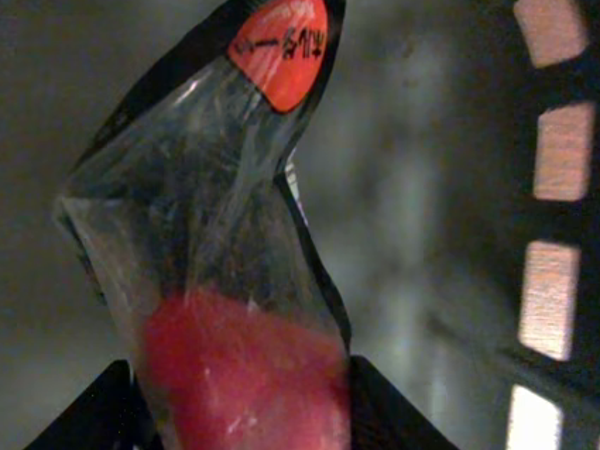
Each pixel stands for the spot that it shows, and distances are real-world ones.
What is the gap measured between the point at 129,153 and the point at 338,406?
6.0cm

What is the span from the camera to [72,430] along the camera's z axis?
6.2 cm

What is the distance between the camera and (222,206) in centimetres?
8.5

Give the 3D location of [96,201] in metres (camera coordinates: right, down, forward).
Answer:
(-0.037, -0.004, 0.080)

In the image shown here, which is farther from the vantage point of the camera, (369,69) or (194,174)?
(369,69)

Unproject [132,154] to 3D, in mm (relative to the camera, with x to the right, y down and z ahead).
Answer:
(-31, -13, 81)

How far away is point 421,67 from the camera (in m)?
0.160

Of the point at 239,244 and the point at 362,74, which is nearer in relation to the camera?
the point at 239,244

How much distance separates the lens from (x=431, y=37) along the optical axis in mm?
160

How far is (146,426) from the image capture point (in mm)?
78

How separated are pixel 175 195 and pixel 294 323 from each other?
32 mm

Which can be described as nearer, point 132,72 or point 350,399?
point 350,399

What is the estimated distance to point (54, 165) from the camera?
0.118 meters

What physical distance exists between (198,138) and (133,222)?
0.019m

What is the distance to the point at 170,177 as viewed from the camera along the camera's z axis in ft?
0.271

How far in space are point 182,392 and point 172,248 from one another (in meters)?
0.025

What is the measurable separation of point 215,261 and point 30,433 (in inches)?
3.43

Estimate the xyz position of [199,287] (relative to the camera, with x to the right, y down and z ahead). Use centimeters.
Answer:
(-1.8, 1.1, 8.1)

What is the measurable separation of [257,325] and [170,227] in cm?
2.4

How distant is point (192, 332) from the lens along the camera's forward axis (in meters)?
0.079

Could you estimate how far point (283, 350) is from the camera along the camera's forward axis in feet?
0.273

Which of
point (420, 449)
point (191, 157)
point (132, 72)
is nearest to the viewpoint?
point (420, 449)

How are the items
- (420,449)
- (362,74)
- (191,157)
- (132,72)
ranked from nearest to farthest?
(420,449)
(191,157)
(132,72)
(362,74)
